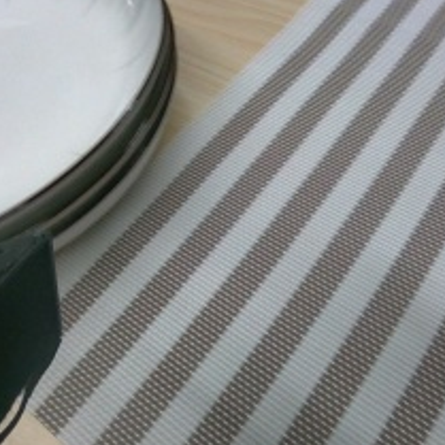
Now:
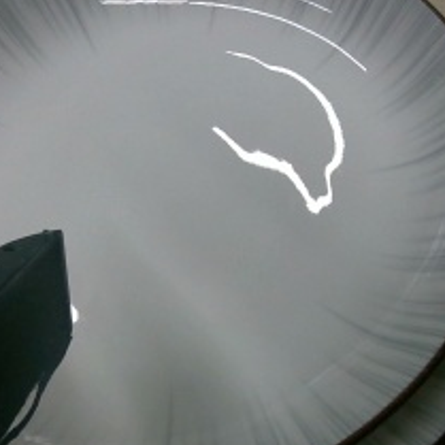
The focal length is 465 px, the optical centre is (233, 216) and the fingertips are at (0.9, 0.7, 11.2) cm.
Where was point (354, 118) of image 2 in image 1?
[104, 43]
